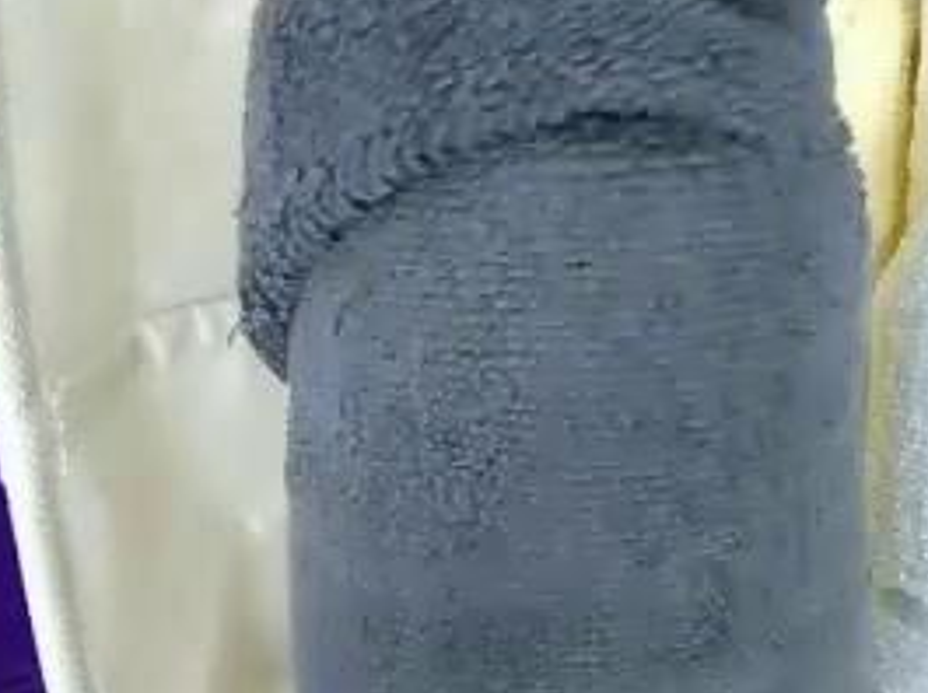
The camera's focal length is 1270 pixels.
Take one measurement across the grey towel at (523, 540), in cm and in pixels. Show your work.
Actual size ≈ 6.7 cm
Edge pixels: (292, 540), (863, 540)
Size in pixels = 863 - 292 = 571 px
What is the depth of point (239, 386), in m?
0.27
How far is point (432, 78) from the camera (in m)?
0.13
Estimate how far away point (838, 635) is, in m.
0.15
